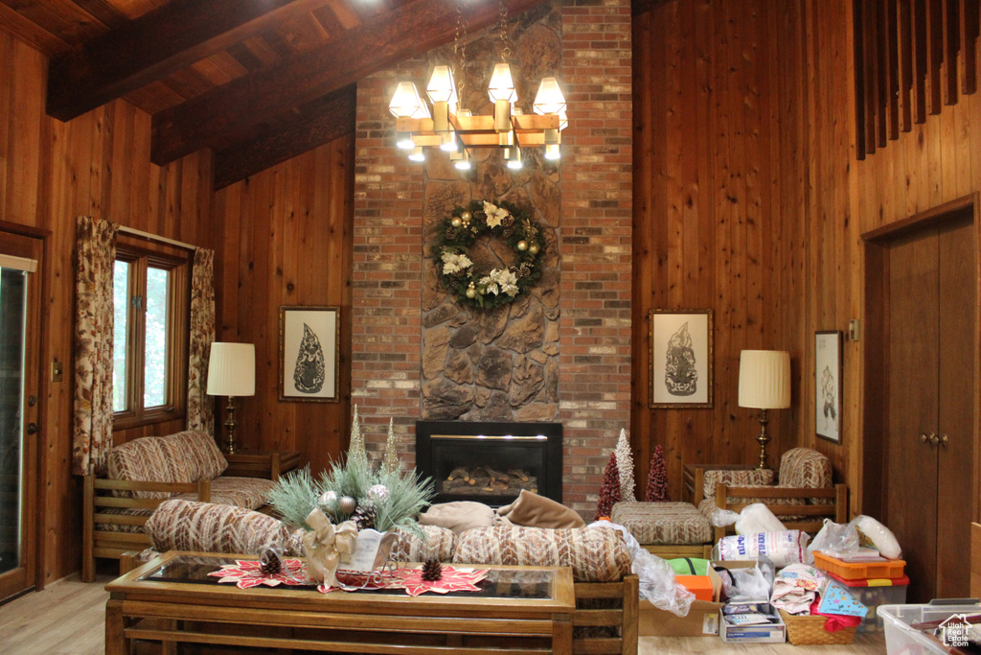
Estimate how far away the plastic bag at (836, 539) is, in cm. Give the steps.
Edges: (807, 546), (859, 546)
Real size ≈ 29.5 cm
Size in pixels = 859 − 807 = 52 px
Focal length ≈ 730 px
Depth = focal length × real size ÷ size in pixels = 730 × 29.5 ÷ 52 = 414.1 cm
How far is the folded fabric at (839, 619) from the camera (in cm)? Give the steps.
Edges: (812, 603), (858, 625)
Real size ≈ 26.0 cm
Size in pixels = √((858 − 812)² + (625 − 603)²) = 51 px
Depth = focal length × real size ÷ size in pixels = 730 × 26.0 ÷ 51 = 372.2 cm
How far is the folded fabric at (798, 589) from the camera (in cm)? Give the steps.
Edges: (811, 565), (790, 614)
Real size ≈ 28.1 cm
Size in pixels = √((811 − 790)² + (614 − 565)²) = 53 px
Depth = focal length × real size ÷ size in pixels = 730 × 28.1 ÷ 53 = 387.0 cm
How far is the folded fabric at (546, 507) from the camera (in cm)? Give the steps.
Edges: (497, 510), (586, 525)
Real size ≈ 37.3 cm
Size in pixels = √((586 − 497)² + (525 − 510)²) = 90 px
Depth = focal length × real size ÷ size in pixels = 730 × 37.3 ÷ 90 = 302.5 cm
